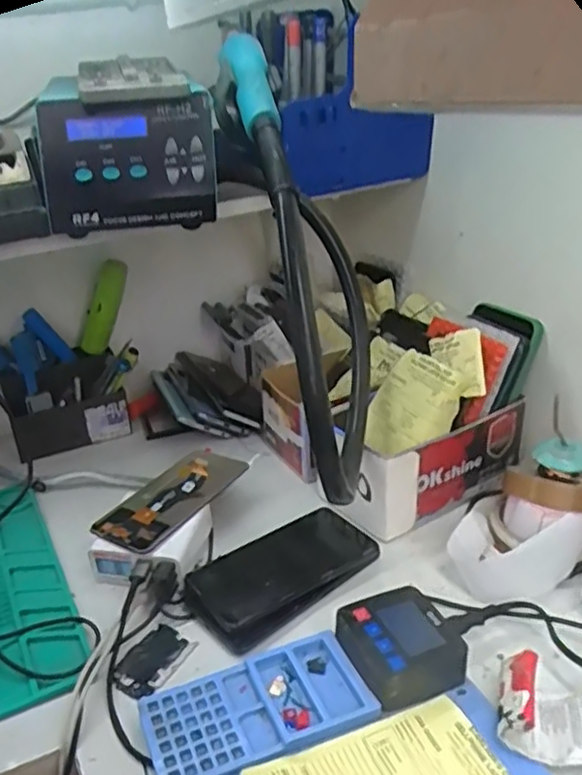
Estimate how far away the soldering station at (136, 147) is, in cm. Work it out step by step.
Edges: (38, 154), (216, 155)
Actual size ≈ 16.3 cm
Size in the image = √((216 - 38)² + (155 - 154)²) = 178 px
Focal length ≈ 650 px
Distance = focal length × actual size / size in the image = 650 × 16.3 / 178 = 59.5 cm
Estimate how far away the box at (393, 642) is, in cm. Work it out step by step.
Edges: (378, 594), (431, 698)
Actual size ≈ 8.2 cm
Size in the image = √((431 - 378)² + (698 - 594)²) = 117 px
Distance = focal length × actual size / size in the image = 650 × 8.2 / 117 = 45.6 cm
